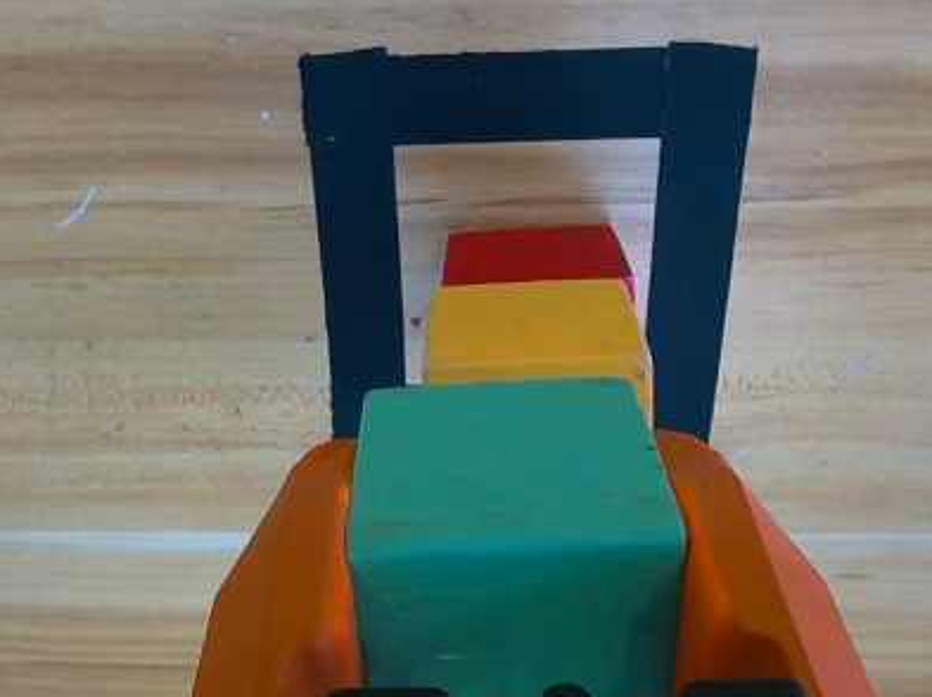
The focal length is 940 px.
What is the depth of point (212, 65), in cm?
21.3
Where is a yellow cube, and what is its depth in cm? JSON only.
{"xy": [508, 330], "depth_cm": 16.3}
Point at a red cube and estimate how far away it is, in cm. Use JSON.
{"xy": [530, 252], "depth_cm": 21.3}
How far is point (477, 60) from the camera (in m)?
0.21
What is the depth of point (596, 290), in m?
0.18
